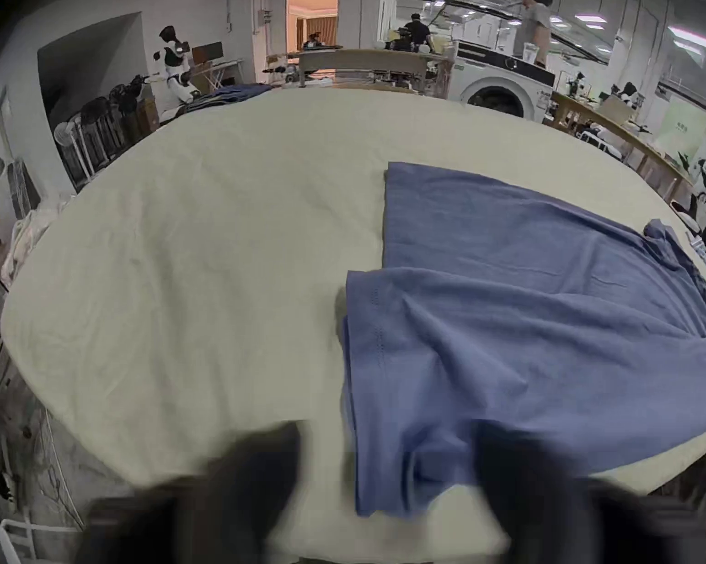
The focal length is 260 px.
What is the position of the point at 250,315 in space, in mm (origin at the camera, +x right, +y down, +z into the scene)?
(-70, 22, 170)

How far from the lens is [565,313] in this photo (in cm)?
15.7

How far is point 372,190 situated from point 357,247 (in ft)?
0.309

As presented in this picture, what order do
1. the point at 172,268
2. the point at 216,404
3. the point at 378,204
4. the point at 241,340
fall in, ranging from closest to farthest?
the point at 216,404
the point at 241,340
the point at 172,268
the point at 378,204

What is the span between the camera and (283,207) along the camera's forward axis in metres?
0.249

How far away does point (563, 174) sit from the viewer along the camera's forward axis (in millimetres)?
380

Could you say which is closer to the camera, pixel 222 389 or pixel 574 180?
pixel 222 389

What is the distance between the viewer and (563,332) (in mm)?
147

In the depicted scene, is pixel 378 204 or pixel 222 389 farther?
pixel 378 204

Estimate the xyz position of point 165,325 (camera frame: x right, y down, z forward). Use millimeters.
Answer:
(-139, 28, 161)

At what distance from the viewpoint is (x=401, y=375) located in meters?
0.138

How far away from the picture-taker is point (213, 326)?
163 mm

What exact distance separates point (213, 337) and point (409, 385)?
0.130m

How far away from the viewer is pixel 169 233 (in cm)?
23.1

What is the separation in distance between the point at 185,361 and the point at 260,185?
0.211 metres

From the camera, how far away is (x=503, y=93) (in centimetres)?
102.4

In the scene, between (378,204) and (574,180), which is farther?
(574,180)

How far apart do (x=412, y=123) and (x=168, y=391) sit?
568 millimetres

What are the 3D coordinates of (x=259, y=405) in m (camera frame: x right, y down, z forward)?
(-0.055, 0.069, 0.132)

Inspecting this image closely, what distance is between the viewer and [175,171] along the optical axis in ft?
1.113

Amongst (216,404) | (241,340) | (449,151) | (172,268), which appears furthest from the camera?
(449,151)

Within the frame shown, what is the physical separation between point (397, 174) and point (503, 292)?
0.187 m

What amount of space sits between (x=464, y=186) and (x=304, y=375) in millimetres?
262
